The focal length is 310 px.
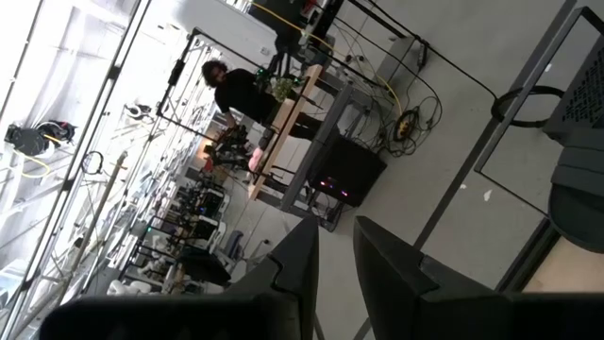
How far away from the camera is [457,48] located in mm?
2364

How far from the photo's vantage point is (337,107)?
265.0cm

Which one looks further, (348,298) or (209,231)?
(209,231)

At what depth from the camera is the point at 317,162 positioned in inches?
102.99

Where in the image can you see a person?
[240,90]

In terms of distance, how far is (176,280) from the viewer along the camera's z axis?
11.922 feet

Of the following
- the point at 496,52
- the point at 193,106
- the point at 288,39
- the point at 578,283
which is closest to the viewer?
the point at 578,283

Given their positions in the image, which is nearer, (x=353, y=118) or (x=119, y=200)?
(x=353, y=118)

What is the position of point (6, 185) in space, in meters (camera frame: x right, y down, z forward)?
(-3.484, 0.145, 3.534)

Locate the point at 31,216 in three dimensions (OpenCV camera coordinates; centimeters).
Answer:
(-367.7, 58.7, 407.2)

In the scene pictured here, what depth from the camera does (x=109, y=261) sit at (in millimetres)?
4223

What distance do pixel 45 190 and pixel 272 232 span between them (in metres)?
3.051

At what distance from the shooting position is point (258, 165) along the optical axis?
8.830 feet

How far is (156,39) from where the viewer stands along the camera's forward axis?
136.00 inches

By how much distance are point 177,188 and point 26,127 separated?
1775mm

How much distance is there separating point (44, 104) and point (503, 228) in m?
4.702

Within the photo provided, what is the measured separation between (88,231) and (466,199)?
14.728ft

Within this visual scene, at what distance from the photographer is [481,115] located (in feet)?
6.066
